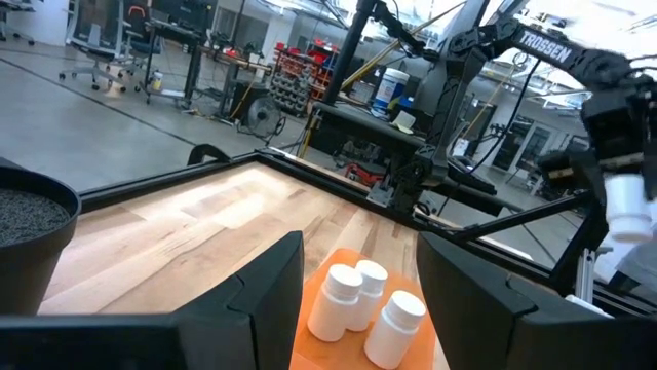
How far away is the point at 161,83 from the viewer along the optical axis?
4074 millimetres

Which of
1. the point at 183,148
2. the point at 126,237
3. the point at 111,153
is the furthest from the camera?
the point at 183,148

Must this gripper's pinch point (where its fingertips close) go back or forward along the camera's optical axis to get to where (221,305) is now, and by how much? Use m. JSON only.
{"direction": "back", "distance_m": 0.049}

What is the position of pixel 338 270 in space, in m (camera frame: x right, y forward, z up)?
(0.007, 0.334, -0.083)

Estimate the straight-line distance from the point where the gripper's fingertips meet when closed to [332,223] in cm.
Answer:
51.3

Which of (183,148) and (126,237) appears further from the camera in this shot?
(183,148)

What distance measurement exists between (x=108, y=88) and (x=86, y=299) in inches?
182.80

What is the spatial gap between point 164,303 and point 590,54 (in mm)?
663

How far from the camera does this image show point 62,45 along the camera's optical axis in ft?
14.46

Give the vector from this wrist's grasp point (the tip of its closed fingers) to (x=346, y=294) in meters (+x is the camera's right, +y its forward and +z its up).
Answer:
(0.004, 0.213, -0.084)

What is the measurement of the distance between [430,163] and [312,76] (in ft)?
11.49

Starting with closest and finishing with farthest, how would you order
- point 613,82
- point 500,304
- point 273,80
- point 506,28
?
point 500,304, point 613,82, point 506,28, point 273,80

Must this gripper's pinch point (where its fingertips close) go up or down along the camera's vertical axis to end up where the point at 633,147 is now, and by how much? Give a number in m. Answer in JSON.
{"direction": "up", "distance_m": 0.069}

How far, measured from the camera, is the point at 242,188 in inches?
24.96

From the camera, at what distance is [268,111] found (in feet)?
13.30

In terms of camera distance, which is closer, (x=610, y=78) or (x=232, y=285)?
(x=232, y=285)

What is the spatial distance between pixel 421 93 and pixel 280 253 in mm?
1279

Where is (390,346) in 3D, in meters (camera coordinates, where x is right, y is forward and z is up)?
(0.057, 0.319, -0.153)

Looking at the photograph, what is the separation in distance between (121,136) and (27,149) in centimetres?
72.5

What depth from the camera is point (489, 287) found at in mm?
68

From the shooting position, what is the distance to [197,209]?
1.661ft

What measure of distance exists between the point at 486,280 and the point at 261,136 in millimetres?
4145

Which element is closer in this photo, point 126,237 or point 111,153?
point 126,237

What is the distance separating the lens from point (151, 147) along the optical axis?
2744 millimetres

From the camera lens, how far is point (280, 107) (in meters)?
4.10

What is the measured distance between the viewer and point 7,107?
8.386 ft

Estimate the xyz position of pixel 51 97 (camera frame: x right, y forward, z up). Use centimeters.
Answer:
(-262.1, 308.1, 85.3)
